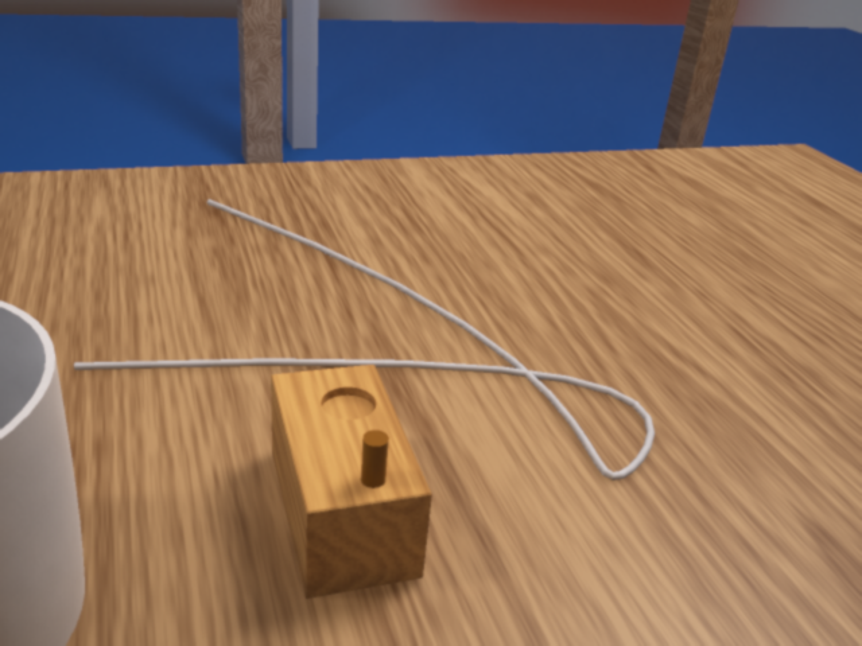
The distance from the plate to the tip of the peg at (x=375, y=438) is 16 mm.
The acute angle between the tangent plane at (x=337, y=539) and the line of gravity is 0°.
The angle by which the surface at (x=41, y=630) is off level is 87°.
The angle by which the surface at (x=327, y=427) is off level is 0°.
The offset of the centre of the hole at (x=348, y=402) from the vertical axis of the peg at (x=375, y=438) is 40 mm.
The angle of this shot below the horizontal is 31°.
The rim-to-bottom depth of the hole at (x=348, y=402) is 4 mm.
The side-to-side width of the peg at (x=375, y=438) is 8 mm.
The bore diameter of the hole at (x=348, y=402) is 19 mm.
